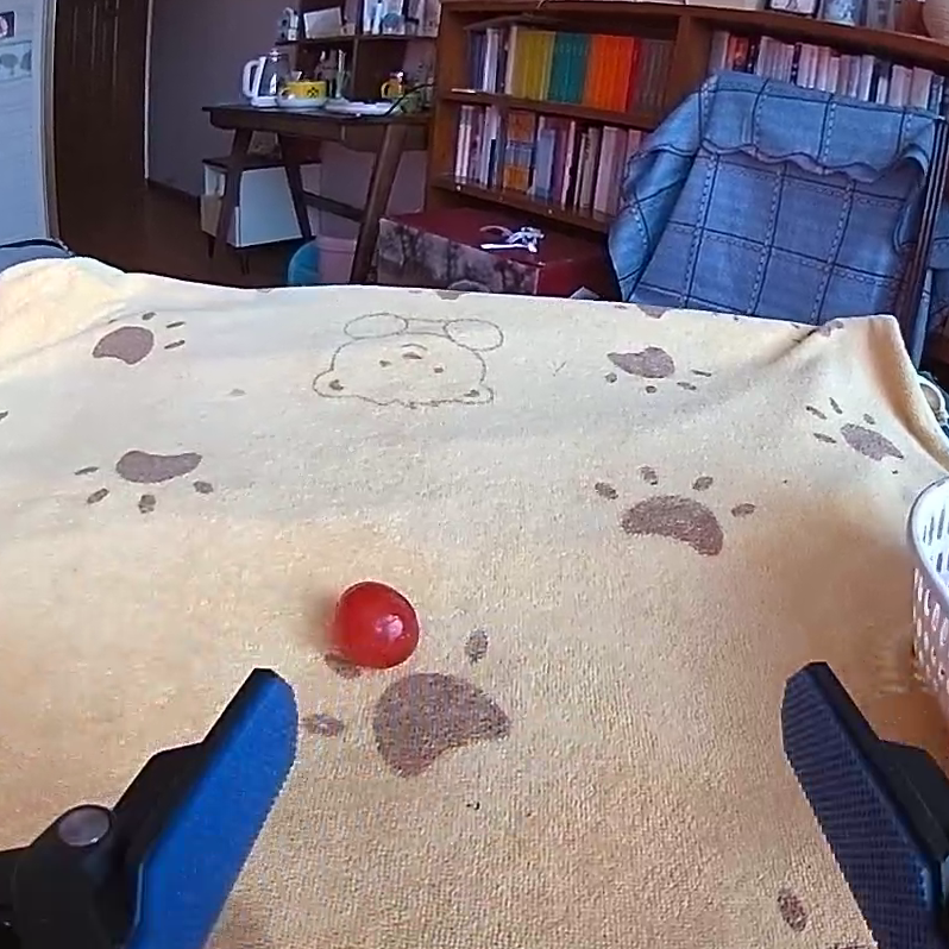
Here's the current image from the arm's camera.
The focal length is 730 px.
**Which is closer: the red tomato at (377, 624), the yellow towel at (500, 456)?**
the red tomato

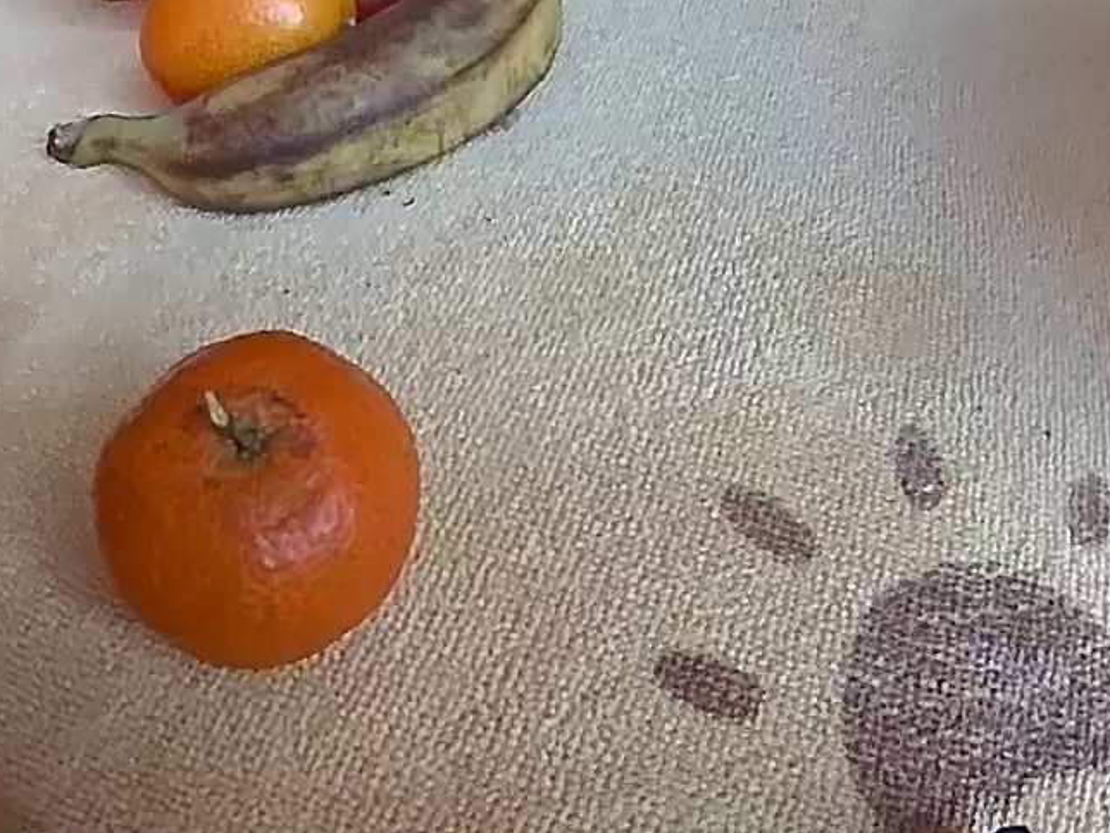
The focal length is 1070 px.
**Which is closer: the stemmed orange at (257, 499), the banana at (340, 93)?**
the stemmed orange

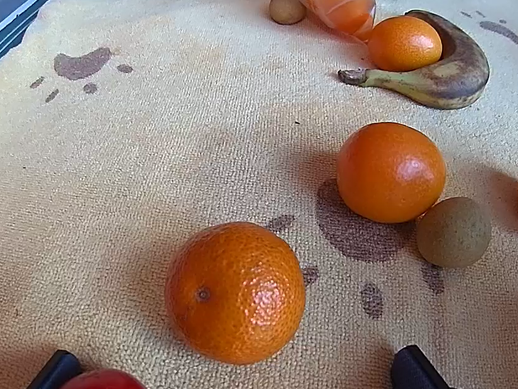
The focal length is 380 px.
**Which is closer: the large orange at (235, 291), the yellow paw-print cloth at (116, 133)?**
the large orange

